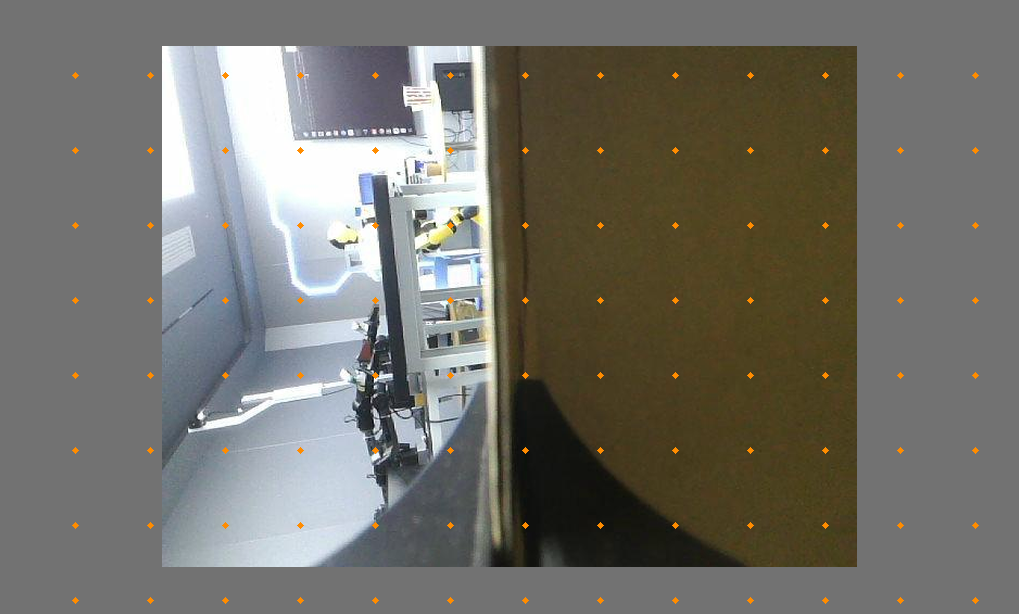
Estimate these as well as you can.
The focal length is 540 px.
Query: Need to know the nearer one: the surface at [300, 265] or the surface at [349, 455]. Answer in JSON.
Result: {"result": "surface at [349, 455]"}
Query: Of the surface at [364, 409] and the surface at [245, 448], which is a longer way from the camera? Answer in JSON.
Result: {"result": "surface at [245, 448]"}
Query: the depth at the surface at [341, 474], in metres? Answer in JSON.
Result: {"result_m": 3.95}
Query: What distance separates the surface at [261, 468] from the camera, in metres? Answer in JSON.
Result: {"result_m": 3.95}
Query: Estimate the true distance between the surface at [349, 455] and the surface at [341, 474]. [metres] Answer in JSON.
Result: {"result_m": 0.18}
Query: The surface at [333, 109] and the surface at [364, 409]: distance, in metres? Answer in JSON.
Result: {"result_m": 3.61}
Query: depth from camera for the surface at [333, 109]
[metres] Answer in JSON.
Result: {"result_m": 4.75}
